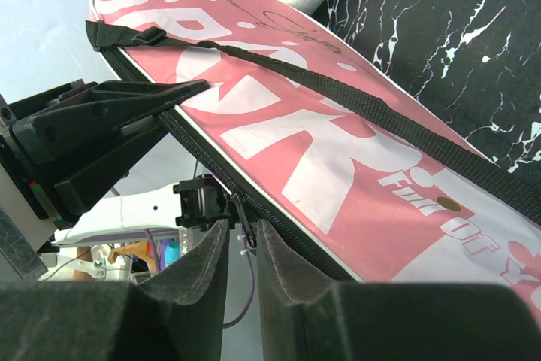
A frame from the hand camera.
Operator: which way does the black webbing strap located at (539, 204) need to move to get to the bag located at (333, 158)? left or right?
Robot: Left
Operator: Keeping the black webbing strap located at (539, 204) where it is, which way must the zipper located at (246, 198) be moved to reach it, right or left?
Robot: Right
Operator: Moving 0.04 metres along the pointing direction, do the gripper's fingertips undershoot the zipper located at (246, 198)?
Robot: No
